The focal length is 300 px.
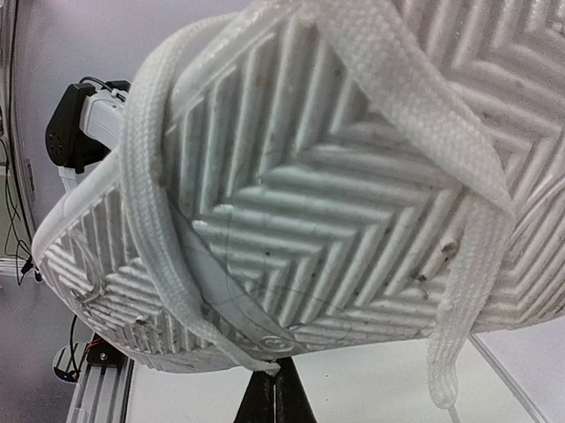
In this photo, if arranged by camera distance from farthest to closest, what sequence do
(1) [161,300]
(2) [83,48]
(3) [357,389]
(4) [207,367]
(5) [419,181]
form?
(2) [83,48] > (3) [357,389] > (4) [207,367] > (1) [161,300] > (5) [419,181]

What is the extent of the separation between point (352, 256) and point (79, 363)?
59.0 cm

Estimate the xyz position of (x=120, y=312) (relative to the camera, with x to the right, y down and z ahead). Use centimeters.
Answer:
(-4.6, 3.0, 7.9)

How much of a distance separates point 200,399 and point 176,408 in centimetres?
4.4

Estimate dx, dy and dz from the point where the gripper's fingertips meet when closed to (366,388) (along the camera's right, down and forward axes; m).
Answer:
(0.158, 0.260, 0.366)

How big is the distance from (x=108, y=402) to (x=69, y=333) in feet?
0.633

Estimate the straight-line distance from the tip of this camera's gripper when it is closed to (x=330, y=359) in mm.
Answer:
494

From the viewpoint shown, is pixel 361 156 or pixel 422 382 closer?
pixel 361 156

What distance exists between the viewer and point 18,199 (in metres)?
0.553

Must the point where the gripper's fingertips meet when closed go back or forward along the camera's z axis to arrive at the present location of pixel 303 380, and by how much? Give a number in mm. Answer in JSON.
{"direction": "forward", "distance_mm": 381}

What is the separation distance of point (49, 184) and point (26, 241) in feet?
0.539

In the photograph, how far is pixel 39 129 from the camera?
528mm

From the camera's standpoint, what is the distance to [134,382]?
42.9cm

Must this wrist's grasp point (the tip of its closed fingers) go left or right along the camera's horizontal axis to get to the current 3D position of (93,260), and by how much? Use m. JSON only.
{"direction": "left", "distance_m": 0.050}

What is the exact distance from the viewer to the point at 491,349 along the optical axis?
1.733ft

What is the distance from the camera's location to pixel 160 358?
94 mm

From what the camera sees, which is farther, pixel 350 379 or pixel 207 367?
pixel 350 379

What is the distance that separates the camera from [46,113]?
519 mm

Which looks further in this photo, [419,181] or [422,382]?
[422,382]

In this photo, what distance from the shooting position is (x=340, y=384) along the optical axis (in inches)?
18.38

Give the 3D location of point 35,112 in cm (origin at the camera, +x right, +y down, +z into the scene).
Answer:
(-54.2, -22.6, 51.3)

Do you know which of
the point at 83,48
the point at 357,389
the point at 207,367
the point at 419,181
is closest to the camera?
the point at 419,181

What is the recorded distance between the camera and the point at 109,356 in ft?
1.467

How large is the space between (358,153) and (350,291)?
0.087 ft

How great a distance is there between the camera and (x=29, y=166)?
1.806 ft

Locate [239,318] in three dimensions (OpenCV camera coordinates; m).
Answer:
(-0.008, 0.024, 0.065)
